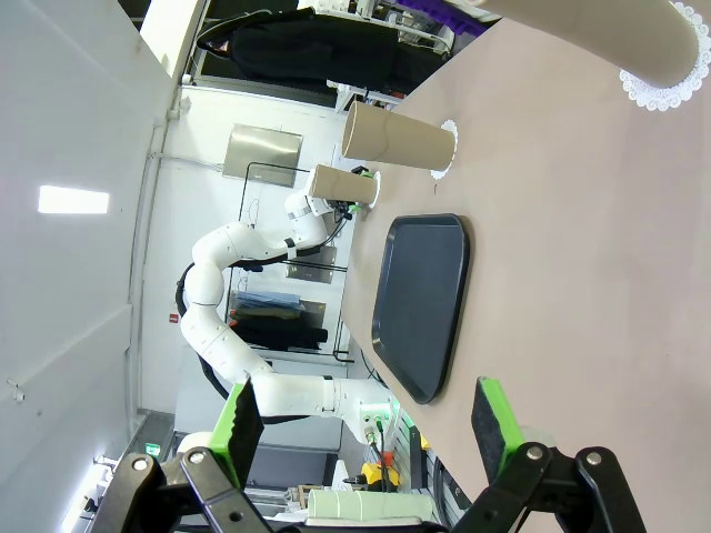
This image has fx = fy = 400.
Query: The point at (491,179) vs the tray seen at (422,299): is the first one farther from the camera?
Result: No
